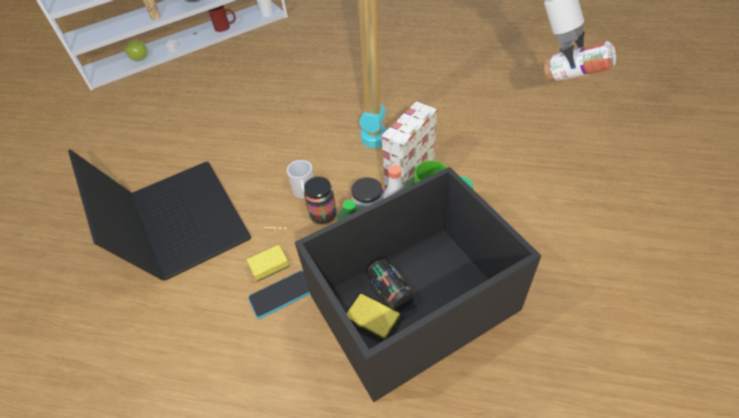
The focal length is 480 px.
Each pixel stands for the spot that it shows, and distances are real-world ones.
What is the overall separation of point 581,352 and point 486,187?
50.9 centimetres

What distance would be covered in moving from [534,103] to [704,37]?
77.4cm

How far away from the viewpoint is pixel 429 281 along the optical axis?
46.14 inches

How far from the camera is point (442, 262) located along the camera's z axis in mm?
1205

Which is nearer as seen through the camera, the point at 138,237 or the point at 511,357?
the point at 511,357

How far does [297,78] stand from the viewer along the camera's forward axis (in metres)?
1.771

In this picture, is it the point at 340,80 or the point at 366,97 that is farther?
the point at 340,80

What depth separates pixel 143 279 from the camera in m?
1.232

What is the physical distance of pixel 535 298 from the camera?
1.128m

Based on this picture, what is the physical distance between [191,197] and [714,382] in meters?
1.346

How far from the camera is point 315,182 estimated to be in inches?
49.48

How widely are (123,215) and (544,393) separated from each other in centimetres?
109.9

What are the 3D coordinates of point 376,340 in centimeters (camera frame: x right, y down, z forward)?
(1.5, 29.5, 108.2)

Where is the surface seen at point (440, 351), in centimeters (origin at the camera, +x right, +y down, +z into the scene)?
(14.8, 29.8, 100.3)

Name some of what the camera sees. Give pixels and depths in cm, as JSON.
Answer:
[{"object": "sponge", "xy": [267, 263], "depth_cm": 120.3}, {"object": "laptop", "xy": [160, 218], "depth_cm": 134.9}, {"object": "box", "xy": [410, 142], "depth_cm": 120.2}, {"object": "jar", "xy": [583, 62], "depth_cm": 110.1}]

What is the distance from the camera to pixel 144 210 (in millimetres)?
1374

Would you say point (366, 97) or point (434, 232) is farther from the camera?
point (366, 97)

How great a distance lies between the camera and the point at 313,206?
1.257m
